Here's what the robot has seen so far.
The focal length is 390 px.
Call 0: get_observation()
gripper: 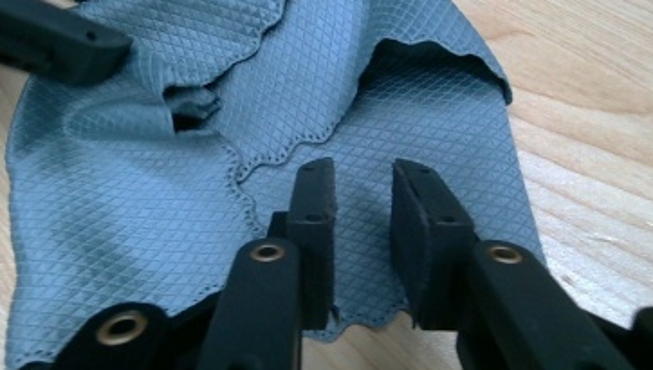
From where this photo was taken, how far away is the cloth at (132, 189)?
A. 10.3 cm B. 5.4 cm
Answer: A
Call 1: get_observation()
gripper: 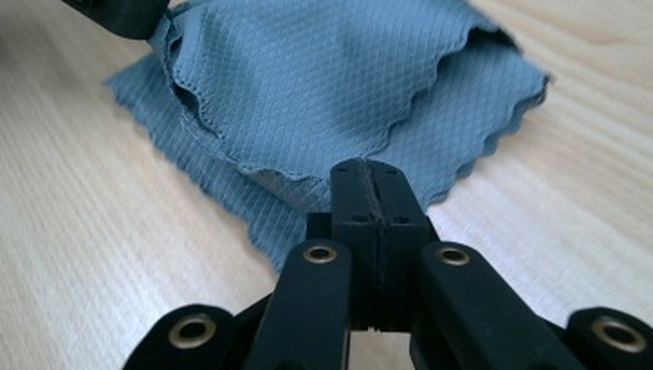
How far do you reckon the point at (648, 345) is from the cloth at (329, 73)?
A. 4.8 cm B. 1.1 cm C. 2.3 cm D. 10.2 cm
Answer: D
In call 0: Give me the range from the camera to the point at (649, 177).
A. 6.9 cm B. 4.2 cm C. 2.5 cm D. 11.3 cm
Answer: D
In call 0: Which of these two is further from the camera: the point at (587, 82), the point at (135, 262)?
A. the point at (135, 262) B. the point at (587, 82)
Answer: B
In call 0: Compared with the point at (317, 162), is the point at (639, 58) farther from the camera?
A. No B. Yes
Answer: B
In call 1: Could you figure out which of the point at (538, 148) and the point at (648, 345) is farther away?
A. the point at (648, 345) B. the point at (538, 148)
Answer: B
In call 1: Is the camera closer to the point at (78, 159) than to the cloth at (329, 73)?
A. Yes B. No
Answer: B
